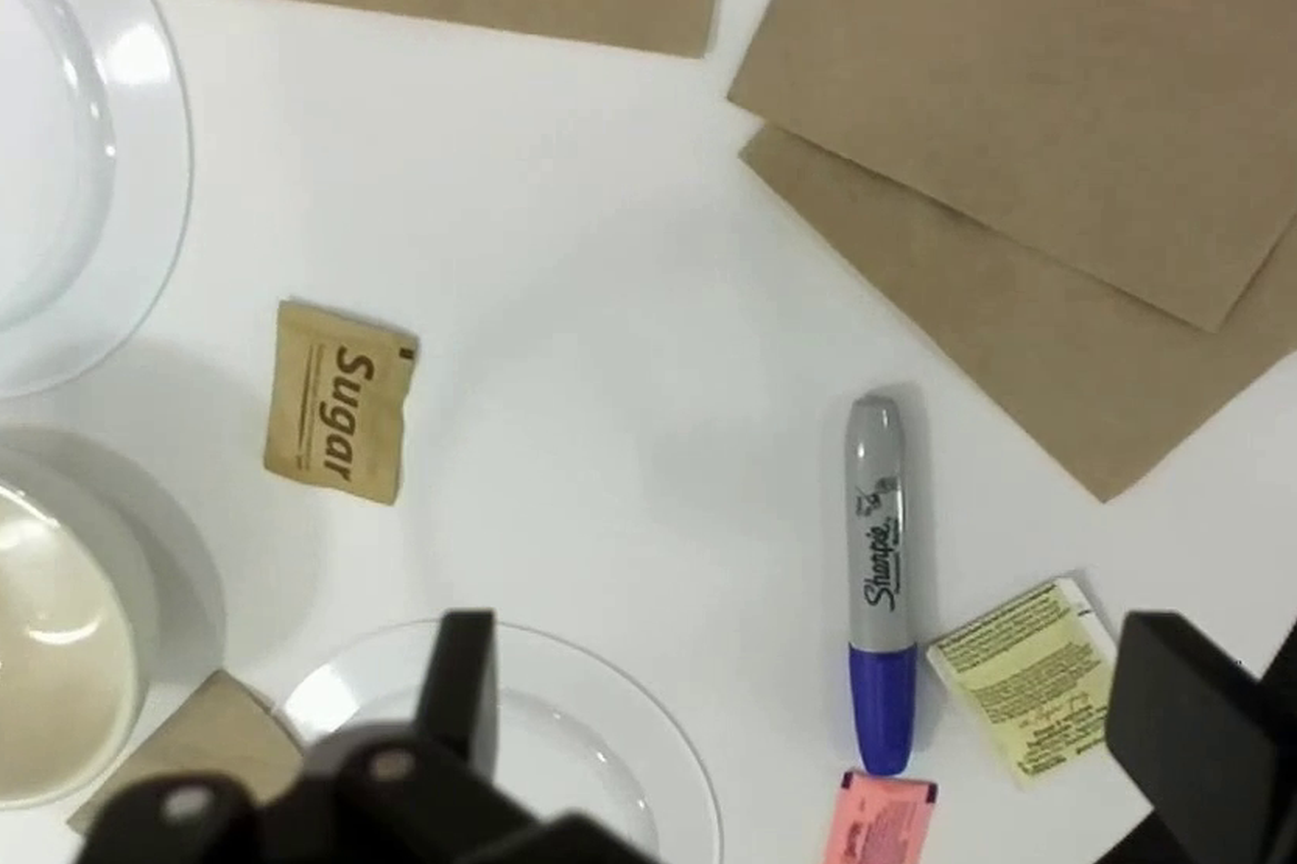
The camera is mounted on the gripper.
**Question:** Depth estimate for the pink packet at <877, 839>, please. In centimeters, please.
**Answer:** 43.5 centimeters.

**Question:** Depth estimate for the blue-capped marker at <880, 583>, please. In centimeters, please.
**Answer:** 38.4 centimeters.

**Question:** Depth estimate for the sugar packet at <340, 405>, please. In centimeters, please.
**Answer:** 38.9 centimeters.

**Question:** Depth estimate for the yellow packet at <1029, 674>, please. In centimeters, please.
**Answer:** 40.1 centimeters.

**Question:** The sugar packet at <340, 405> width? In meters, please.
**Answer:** 0.046 meters.

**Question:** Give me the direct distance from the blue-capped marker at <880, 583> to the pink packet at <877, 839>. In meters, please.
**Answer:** 0.114 meters.

